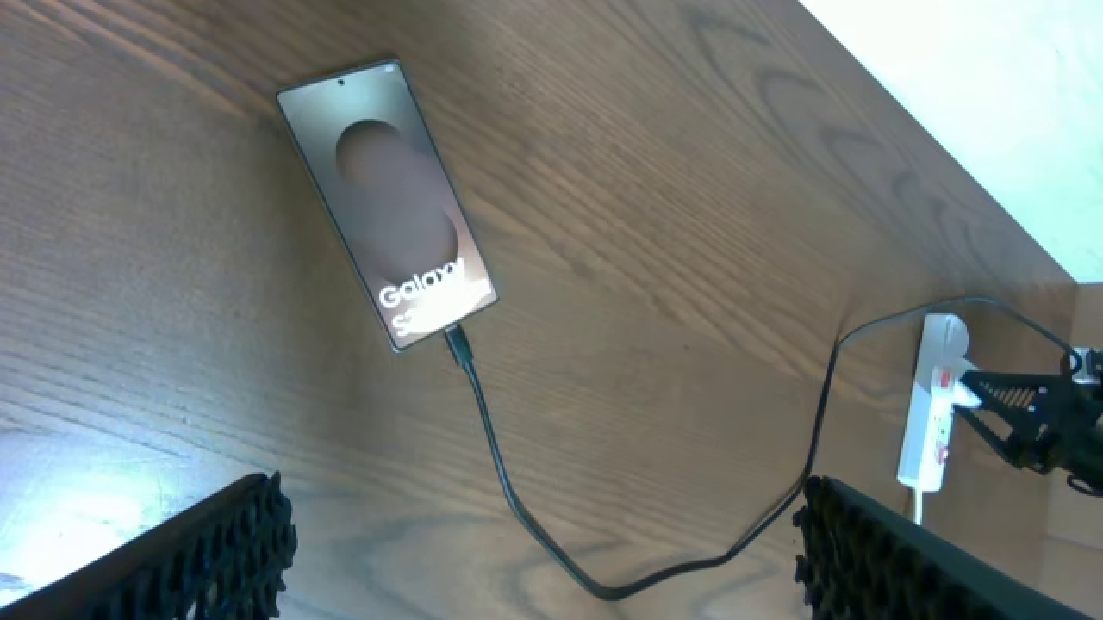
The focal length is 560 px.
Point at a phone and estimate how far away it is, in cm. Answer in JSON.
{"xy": [354, 119], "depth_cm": 32.6}
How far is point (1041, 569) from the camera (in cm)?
87.1
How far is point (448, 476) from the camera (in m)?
0.366
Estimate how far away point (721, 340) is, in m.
0.495
